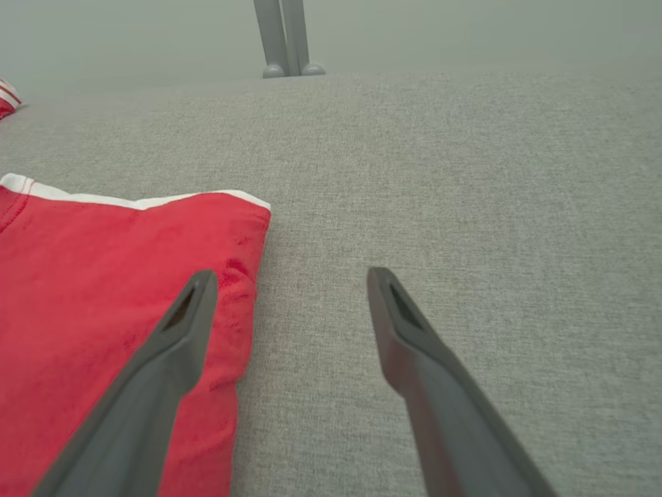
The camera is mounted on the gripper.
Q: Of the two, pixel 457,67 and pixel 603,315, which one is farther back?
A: pixel 457,67
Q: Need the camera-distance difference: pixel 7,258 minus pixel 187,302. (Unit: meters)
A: 0.074 m
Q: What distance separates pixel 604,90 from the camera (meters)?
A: 0.303 m
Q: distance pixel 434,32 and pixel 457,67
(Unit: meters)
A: 0.293 m
